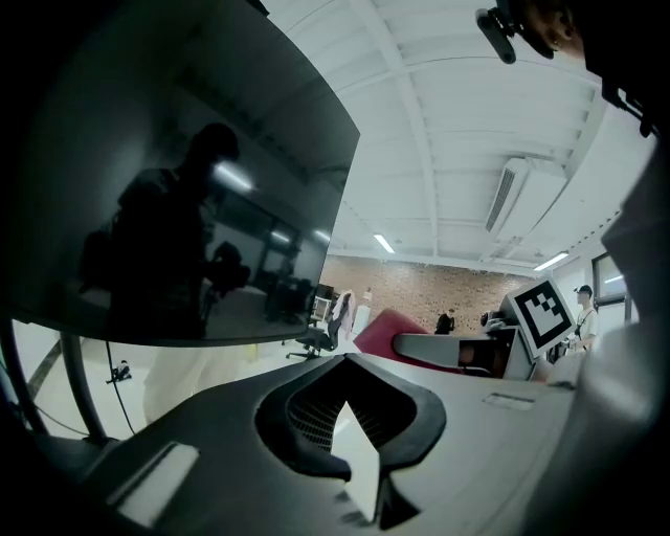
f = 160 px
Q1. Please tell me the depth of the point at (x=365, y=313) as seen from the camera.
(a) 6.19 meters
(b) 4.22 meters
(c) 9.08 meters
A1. b

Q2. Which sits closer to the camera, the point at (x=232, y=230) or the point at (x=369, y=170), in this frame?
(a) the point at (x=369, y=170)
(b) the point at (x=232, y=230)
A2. b

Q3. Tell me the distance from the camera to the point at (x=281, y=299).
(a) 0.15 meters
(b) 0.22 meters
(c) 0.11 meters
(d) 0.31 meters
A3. d

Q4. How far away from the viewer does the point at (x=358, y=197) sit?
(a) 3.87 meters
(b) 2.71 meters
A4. b

